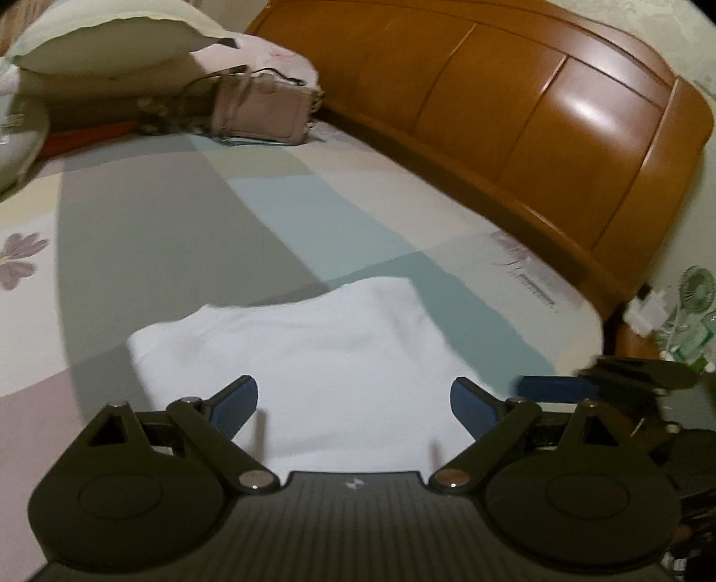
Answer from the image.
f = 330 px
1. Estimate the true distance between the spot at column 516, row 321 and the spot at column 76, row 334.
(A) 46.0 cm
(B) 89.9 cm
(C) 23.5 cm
(A) 46.0 cm
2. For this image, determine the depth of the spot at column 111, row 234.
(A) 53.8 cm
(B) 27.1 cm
(B) 27.1 cm
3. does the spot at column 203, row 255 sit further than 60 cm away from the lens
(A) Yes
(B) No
(B) No
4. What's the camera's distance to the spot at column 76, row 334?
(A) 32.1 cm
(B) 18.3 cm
(B) 18.3 cm
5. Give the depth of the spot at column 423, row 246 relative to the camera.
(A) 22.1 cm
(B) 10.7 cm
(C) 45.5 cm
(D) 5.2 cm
(C) 45.5 cm
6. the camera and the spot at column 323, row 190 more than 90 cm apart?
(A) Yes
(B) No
(B) No
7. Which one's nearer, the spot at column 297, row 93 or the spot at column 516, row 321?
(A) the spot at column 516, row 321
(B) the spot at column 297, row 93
(A) the spot at column 516, row 321
